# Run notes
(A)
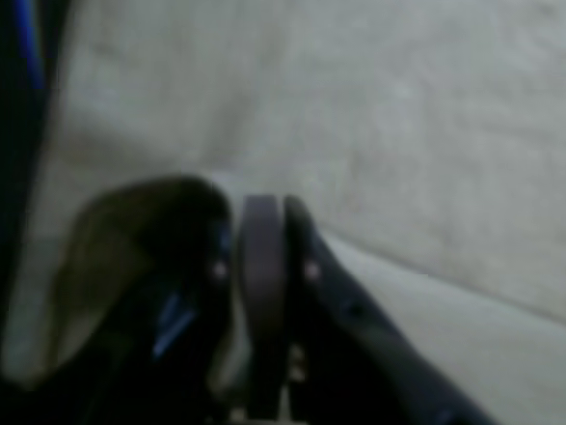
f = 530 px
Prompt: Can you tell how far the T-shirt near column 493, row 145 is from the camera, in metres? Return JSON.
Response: {"value_m": 0.222}

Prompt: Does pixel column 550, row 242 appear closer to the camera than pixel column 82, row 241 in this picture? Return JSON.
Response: {"value": false}

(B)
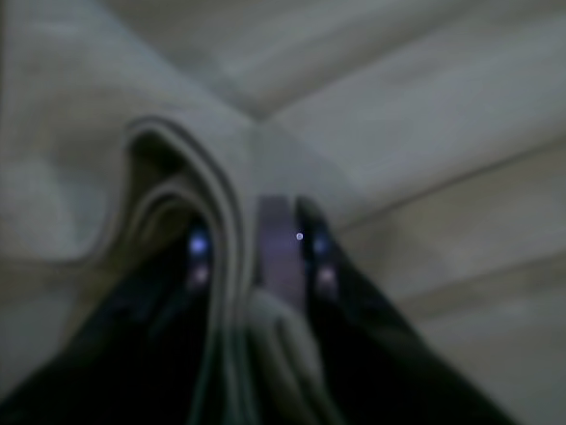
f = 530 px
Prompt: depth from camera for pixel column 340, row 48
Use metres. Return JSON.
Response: {"value_m": 0.148}

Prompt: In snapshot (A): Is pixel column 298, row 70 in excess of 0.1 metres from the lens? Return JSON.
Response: {"value": true}

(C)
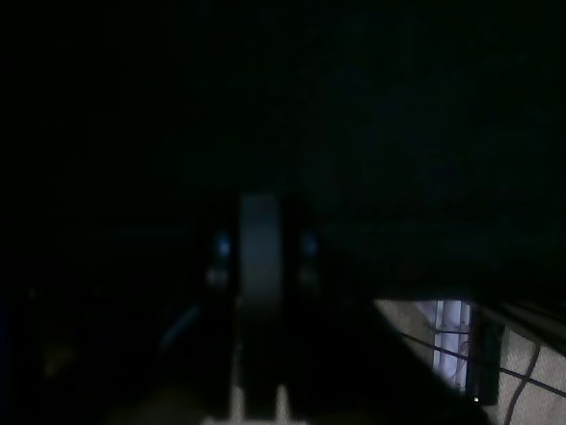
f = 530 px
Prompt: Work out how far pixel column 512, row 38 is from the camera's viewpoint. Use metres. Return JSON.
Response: {"value_m": 0.172}

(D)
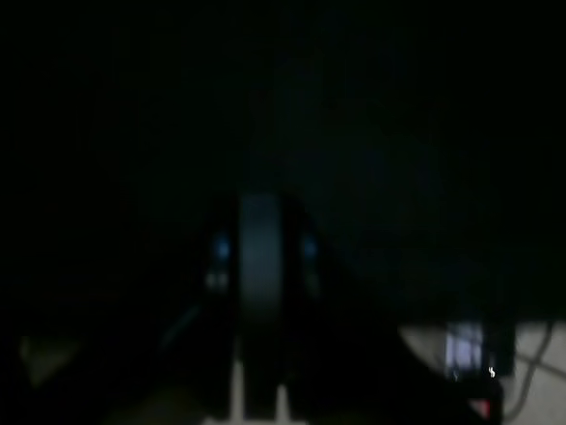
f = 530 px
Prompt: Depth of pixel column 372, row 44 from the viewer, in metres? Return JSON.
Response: {"value_m": 0.143}

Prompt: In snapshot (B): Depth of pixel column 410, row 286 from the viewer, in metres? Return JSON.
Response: {"value_m": 0.148}

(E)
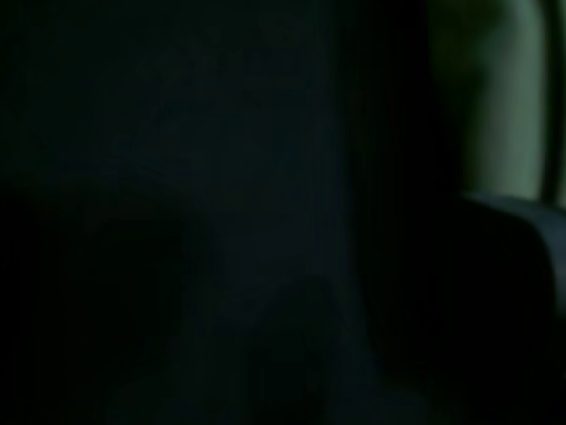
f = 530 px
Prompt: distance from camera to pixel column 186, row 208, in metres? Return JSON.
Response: {"value_m": 0.135}

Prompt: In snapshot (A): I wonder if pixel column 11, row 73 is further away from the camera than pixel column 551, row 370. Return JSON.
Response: {"value": false}

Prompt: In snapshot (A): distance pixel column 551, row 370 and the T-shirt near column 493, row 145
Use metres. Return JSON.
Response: {"value_m": 0.093}

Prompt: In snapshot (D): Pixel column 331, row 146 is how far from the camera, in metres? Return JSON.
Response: {"value_m": 0.146}

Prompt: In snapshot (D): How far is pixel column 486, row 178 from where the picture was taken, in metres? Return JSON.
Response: {"value_m": 0.149}

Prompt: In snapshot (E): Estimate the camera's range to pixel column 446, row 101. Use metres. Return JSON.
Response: {"value_m": 0.162}

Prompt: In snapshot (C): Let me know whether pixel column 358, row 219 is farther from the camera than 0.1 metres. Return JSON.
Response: {"value": true}

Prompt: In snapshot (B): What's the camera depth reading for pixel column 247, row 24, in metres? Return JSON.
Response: {"value_m": 0.151}

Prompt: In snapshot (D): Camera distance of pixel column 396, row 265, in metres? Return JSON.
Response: {"value_m": 0.151}

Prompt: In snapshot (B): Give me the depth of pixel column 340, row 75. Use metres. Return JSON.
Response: {"value_m": 0.149}

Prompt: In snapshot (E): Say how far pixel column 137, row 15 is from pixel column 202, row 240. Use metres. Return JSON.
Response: {"value_m": 0.058}

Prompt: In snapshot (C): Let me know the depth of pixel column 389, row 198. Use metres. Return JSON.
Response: {"value_m": 0.173}

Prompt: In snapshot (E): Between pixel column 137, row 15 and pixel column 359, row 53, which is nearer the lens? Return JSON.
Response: {"value": "pixel column 137, row 15"}

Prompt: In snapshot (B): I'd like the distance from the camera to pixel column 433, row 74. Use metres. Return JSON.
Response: {"value_m": 0.148}

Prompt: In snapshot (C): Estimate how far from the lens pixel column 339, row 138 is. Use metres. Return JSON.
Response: {"value_m": 0.171}

